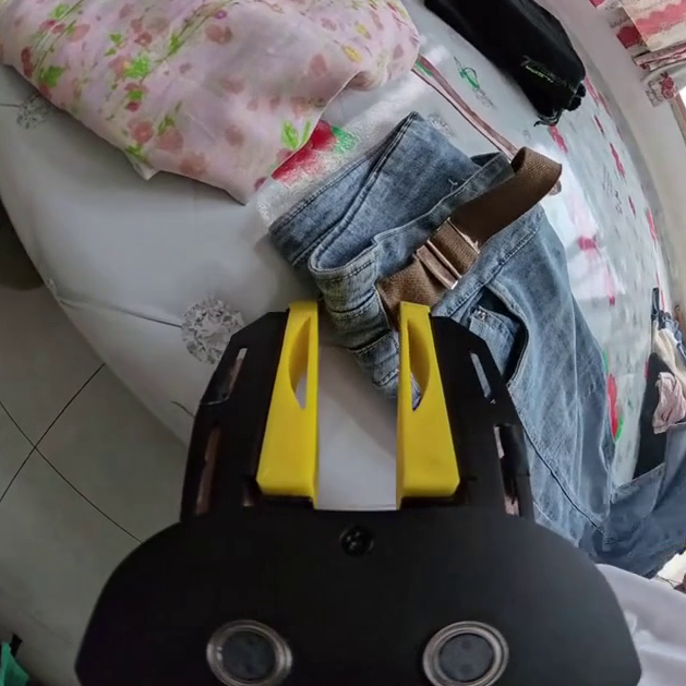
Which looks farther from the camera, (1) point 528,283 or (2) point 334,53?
(1) point 528,283

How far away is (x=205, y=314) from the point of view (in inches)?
9.29

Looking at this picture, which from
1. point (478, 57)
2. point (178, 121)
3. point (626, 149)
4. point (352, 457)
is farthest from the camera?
point (626, 149)

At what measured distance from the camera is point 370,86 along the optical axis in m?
0.242

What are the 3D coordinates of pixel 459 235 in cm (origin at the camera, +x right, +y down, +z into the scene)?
(11.4, -10.4, 27.5)

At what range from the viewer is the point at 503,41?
42.6 centimetres

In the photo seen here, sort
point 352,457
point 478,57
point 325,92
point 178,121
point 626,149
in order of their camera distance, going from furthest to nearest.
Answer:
point 626,149 → point 478,57 → point 352,457 → point 325,92 → point 178,121

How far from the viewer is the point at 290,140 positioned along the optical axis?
22.3 cm

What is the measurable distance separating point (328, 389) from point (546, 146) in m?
0.794

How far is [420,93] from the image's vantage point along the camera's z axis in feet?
1.177

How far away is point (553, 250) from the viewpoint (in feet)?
1.179

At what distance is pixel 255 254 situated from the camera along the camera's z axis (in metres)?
0.249

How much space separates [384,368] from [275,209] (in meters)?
0.169

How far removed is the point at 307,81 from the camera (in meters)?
0.181

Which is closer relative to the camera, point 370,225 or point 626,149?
point 370,225

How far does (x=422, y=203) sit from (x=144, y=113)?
0.270 meters

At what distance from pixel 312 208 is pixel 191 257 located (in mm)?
107

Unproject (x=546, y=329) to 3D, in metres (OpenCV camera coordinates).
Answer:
(0.283, -0.012, 0.372)

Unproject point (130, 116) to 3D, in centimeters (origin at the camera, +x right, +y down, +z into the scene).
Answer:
(-15.8, -15.4, 15.2)

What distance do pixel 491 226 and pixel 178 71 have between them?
325 mm

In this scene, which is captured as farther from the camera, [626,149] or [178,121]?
[626,149]

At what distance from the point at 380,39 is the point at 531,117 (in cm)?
60.4

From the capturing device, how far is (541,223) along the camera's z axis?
33.1cm
